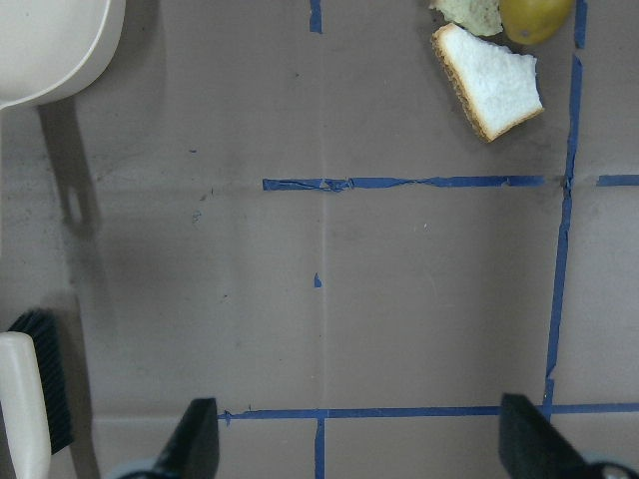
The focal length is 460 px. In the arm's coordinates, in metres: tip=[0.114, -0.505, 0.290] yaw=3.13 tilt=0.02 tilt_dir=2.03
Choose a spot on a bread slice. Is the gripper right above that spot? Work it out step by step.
Bread slice: at (493, 79)
Going straight down, the gripper lands at: (332, 259)
Offset right in the picture ≈ 0.145 m
Offset up in the picture ≈ 0.162 m
Picture right, in the arm's axes = (cos(yaw), sin(yaw)) = (cos(3.13), sin(3.13)) = (-1.000, 0.012)
Picture up, in the arm's axes = (-sin(yaw), cos(yaw)) = (-0.012, -1.000)
Move = offset right × picture right + offset up × picture up = 0.145 × (-1.000, 0.012) + 0.162 × (-0.012, -1.000) = (-0.147, -0.160) m
Target = tip + move = (0.114, -0.505) + (-0.147, -0.160) = (-0.033, -0.665) m
Length of the move = √((-0.147)² + (-0.160)²) = 0.217 m
Lined up (within 0.02 m)? 0.217 ≥ 0.02, so no
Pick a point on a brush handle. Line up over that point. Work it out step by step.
Brush handle: at (21, 384)
Going straight down, the gripper lands at: (332, 259)
Offset right in the picture ≈ -0.285 m
Offset up in the picture ≈ -0.099 m
Picture right, in the arm's axes = (cos(yaw), sin(yaw)) = (cos(3.13), sin(3.13)) = (-1.000, 0.012)
Picture up, in the arm's axes = (-sin(yaw), cos(yaw)) = (-0.012, -1.000)
Move = offset right × picture right + offset up × picture up = -0.285 × (-1.000, 0.012) + (-0.099) × (-0.012, -1.000) = (0.286, 0.096) m
Target = tip + move = (0.114, -0.505) + (0.286, 0.096) = (0.400, -0.409) m
Length of the move = √(0.286² + 0.096²) = 0.302 m
Lined up to begin with (within 0.02 m)? 0.302 ≥ 0.02, so no
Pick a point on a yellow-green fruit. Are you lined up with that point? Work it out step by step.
Yellow-green fruit: at (531, 20)
Going straight down, the gripper lands at: (332, 259)
Offset right in the picture ≈ 0.161 m
Offset up in the picture ≈ 0.199 m
Picture right, in the arm's axes = (cos(yaw), sin(yaw)) = (cos(3.13), sin(3.13)) = (-1.000, 0.012)
Picture up, in the arm's axes = (-sin(yaw), cos(yaw)) = (-0.012, -1.000)
Move = offset right × picture right + offset up × picture up = 0.161 × (-1.000, 0.012) + 0.199 × (-0.012, -1.000) = (-0.163, -0.197) m
Target = tip + move = (0.114, -0.505) + (-0.163, -0.197) = (-0.049, -0.702) m
Length of the move = √((-0.163)² + (-0.197)²) = 0.256 m
Lined up (within 0.02 m)? 0.256 ≥ 0.02, so no
